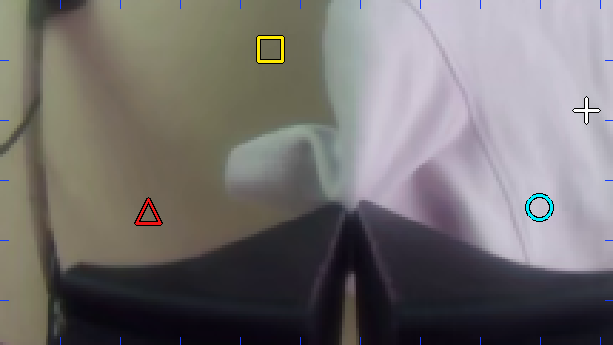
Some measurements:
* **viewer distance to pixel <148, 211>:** 0.22 metres.
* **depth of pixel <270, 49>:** 0.20 metres.
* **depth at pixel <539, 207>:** 0.18 metres.
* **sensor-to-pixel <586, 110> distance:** 0.17 metres.
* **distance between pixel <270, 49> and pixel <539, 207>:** 0.15 metres.
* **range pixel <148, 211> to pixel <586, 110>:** 0.23 metres.
